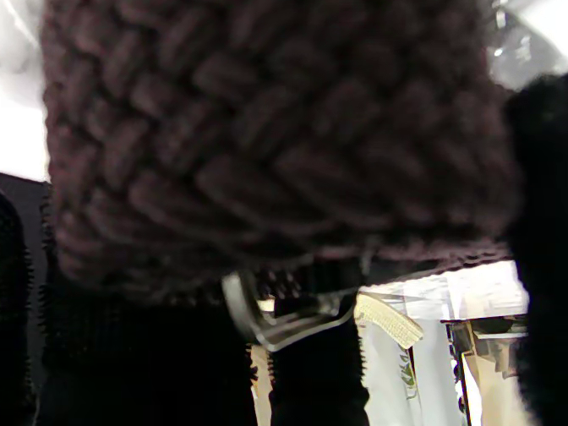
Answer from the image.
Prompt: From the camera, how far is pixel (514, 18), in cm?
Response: ~11.4 cm

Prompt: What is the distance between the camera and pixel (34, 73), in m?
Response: ~0.107 m

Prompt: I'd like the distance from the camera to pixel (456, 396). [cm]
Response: ~218.0 cm

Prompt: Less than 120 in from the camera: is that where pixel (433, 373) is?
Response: yes

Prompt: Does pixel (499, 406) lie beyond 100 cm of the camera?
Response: yes

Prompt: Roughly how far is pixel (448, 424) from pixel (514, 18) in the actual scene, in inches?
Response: ~85.8 in

